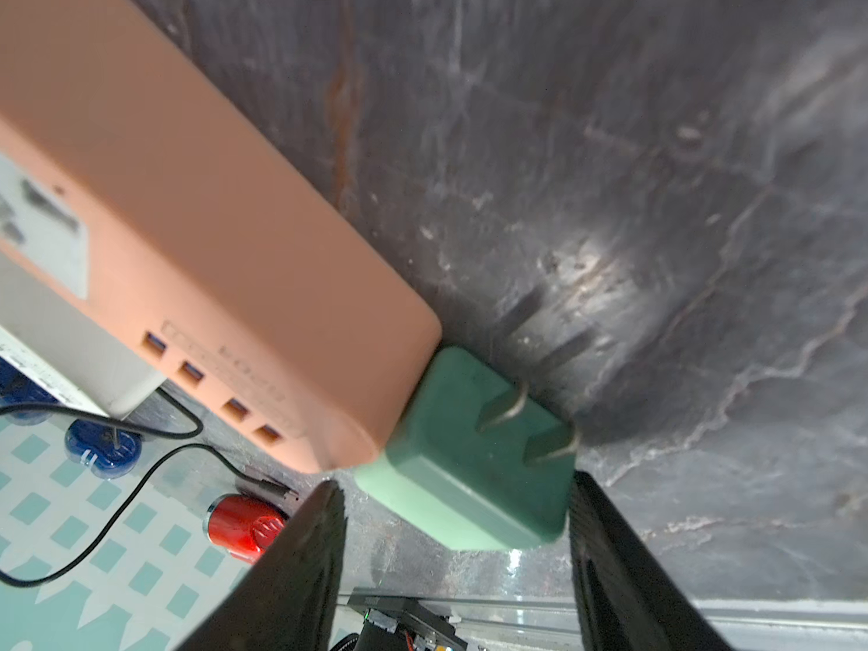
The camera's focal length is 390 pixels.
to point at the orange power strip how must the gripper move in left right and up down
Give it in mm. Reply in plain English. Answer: I'd say 53 millimetres left and 67 millimetres up.
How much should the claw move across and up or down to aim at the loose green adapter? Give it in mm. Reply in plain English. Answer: Approximately 3 millimetres right and 22 millimetres up.
